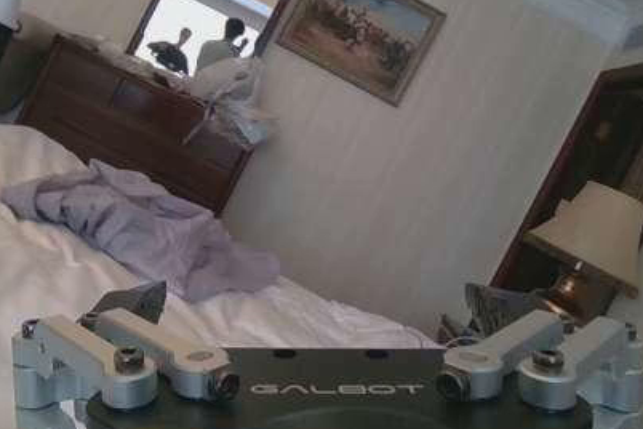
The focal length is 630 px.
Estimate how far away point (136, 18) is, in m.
3.621
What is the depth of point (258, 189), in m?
3.646
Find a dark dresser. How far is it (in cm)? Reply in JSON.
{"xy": [125, 124], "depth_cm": 316.5}
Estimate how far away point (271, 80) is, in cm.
363.2
